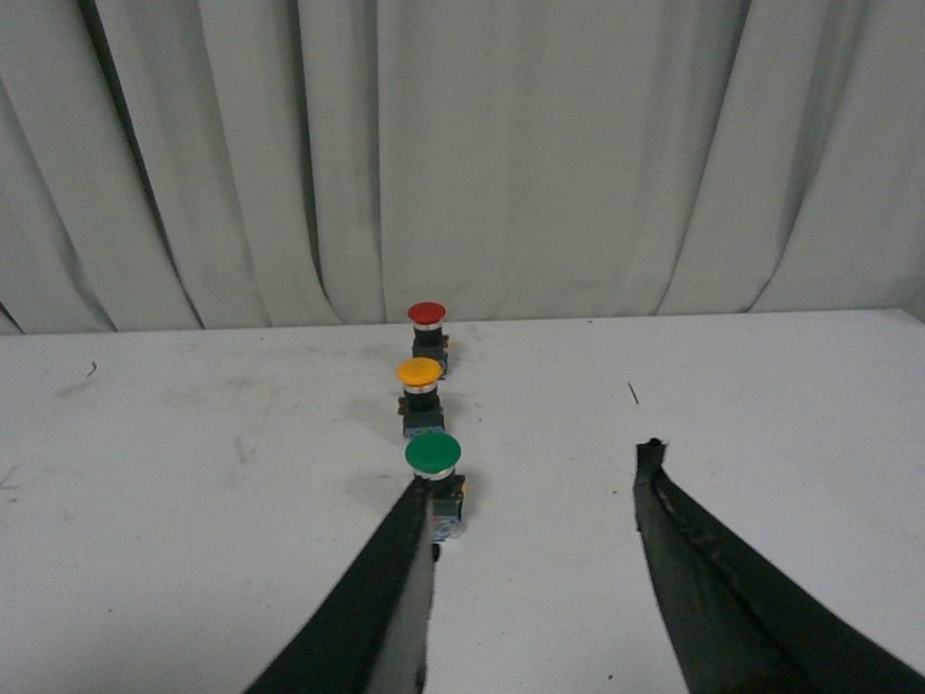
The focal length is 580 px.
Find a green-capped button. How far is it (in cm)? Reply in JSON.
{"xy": [431, 451], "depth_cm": 39.3}
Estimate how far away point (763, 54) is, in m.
0.522
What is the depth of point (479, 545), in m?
0.416
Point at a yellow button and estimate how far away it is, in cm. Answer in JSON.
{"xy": [419, 372], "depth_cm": 48.0}
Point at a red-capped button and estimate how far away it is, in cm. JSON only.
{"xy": [428, 311], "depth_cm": 58.1}
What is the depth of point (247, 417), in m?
0.562
